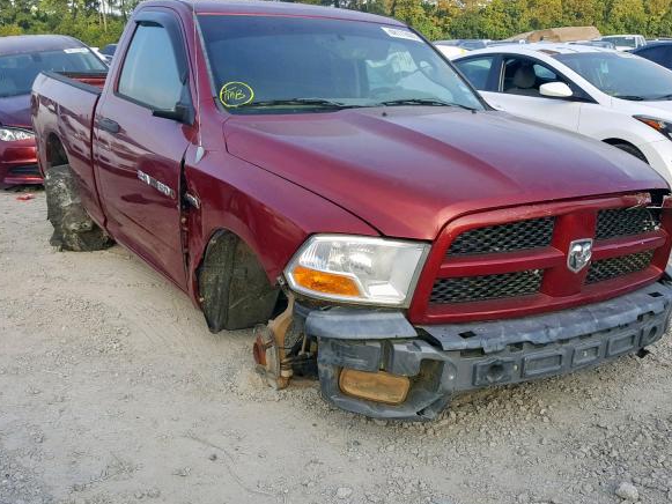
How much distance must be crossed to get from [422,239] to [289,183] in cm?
62

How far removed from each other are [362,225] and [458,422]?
1106mm

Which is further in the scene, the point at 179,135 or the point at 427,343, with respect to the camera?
the point at 179,135

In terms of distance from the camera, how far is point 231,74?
3.72 m

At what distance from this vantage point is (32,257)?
19.1ft

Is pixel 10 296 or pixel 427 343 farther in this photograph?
pixel 10 296

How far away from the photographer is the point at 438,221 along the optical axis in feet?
8.72

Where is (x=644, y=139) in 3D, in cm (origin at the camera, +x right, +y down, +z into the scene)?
(272, -99, 652)

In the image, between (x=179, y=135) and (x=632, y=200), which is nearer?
(x=632, y=200)

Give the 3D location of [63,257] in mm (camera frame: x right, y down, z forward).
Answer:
(-2133, 41, 5813)

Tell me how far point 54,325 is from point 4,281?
1.07 metres

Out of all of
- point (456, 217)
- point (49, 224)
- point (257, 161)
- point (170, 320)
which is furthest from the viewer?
point (49, 224)

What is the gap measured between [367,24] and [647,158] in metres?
3.37

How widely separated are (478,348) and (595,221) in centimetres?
74

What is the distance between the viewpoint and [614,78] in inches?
295

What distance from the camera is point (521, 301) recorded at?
2910 millimetres

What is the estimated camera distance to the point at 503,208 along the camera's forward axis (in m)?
2.75

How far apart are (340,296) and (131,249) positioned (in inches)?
91.5

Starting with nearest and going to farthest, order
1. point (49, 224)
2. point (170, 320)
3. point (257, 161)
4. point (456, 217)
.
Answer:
point (456, 217)
point (257, 161)
point (170, 320)
point (49, 224)

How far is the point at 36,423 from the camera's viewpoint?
10.8ft

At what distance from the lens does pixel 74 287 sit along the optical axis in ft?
16.8

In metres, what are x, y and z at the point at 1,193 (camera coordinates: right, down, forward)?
(-3.77, -0.66, 8.40)

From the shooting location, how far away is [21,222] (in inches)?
275
